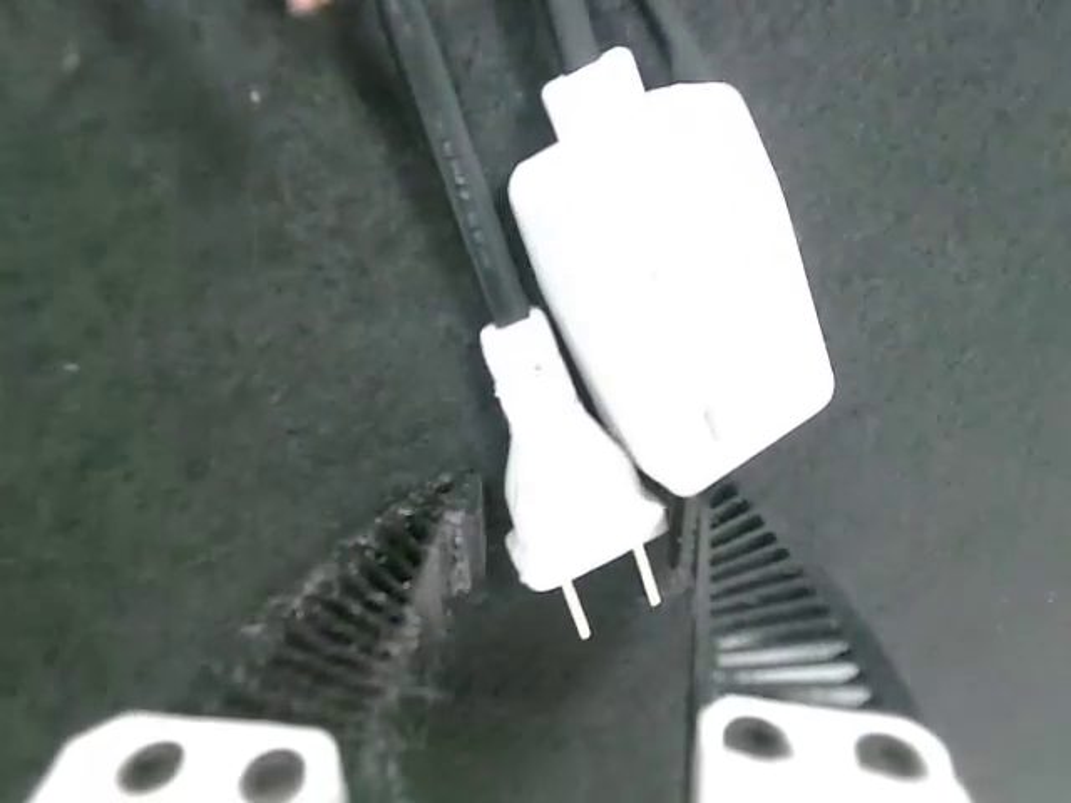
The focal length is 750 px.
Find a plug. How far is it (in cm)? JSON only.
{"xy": [581, 509], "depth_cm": 10.9}
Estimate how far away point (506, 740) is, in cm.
13.7
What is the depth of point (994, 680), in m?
0.199
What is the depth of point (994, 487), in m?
0.172
